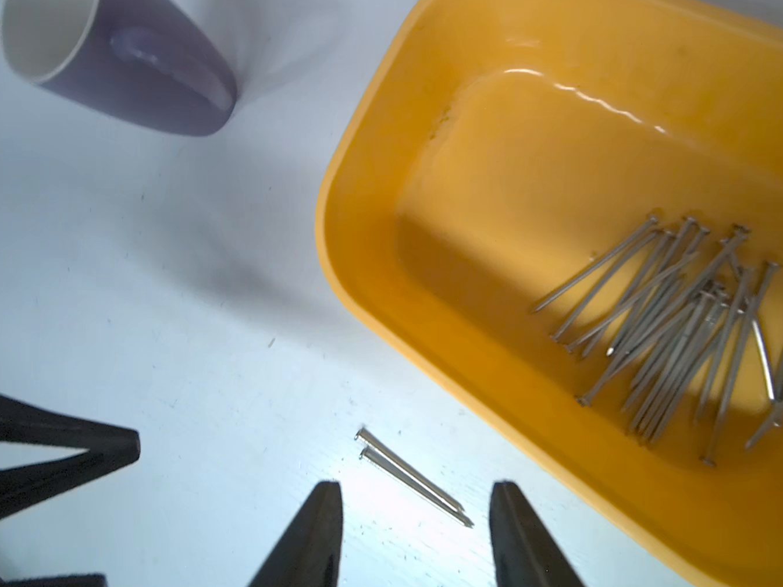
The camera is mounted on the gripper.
Q: Could you tell me how far to the left or right the lilac mug is from the fingers?
A: left: 15.8 cm
Q: Given the gripper's current pointing direction, how far ahead of the fingertips is the lilac mug?
A: ~15.9 cm
Q: The lilac mug relative to the end effector axis, up/down, as seen from the wrist camera?
A: up: 9.9 cm
